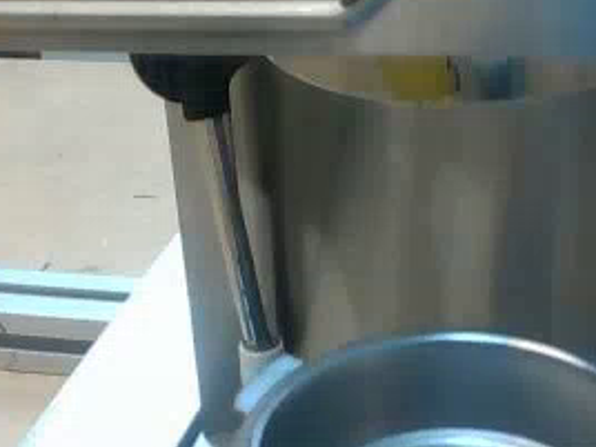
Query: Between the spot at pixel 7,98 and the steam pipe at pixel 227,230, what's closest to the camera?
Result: The steam pipe at pixel 227,230
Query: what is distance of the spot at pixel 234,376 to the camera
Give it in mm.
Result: 395 mm
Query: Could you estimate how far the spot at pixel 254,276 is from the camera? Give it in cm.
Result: 36.6 cm
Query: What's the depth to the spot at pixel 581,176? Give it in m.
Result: 0.330 m
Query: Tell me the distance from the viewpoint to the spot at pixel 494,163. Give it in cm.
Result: 33.6 cm
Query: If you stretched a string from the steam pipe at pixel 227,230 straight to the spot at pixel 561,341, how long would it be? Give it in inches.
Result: 3.6 in
